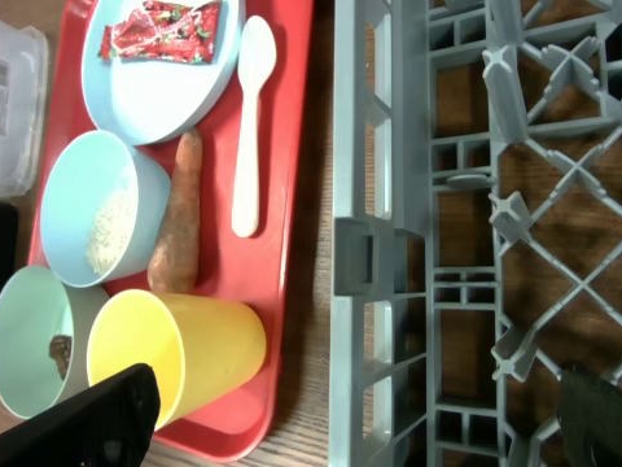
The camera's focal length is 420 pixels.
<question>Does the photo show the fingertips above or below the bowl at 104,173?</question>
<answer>Below.</answer>
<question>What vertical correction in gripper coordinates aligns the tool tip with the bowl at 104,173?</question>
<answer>2.8cm down.</answer>
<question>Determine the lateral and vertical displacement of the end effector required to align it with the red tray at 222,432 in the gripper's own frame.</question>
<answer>9.6cm to the left; 17.9cm down.</answer>
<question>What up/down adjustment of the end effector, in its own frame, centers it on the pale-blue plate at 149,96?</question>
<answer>2.8cm up.</answer>
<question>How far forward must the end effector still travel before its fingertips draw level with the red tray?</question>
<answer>13.6cm.</answer>
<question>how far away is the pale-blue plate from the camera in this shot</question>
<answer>36.2cm.</answer>
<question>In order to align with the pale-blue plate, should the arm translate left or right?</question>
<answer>Left.</answer>
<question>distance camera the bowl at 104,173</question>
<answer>34.5cm.</answer>
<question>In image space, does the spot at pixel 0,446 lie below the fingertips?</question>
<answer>Yes.</answer>
